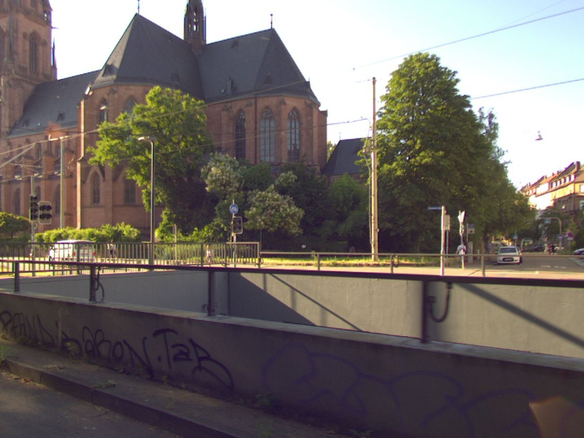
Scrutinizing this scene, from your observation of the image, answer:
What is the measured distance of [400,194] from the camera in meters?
39.6

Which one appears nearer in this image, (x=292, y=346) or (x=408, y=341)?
(x=408, y=341)

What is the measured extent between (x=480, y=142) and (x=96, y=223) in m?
42.6

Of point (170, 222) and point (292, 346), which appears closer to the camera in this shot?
point (292, 346)

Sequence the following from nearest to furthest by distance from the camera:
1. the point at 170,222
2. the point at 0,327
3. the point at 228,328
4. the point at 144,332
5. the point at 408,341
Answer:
the point at 0,327 < the point at 408,341 < the point at 144,332 < the point at 228,328 < the point at 170,222

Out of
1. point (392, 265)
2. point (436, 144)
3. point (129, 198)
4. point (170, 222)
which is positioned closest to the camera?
point (436, 144)

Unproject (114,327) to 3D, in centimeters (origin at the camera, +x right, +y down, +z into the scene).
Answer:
(-418, 249, 1169)

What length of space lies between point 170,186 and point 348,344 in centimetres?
3904

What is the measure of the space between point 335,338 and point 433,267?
37.8 metres

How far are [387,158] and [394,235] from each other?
5.97 metres

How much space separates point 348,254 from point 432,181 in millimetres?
10816

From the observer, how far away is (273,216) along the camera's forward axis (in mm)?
42673

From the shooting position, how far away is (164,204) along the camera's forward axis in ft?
166

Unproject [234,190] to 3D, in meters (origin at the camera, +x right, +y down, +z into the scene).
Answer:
(-5.11, -2.50, 45.46)

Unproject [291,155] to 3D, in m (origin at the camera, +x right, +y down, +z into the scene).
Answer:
(-0.19, -8.18, 69.87)

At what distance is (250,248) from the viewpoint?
45552mm

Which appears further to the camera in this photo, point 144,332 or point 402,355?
point 144,332

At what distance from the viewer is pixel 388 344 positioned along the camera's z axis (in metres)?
11.8

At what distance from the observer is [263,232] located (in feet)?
135

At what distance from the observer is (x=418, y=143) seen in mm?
42200

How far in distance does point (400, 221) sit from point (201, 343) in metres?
27.9

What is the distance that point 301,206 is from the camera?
164ft

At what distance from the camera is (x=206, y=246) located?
153 feet
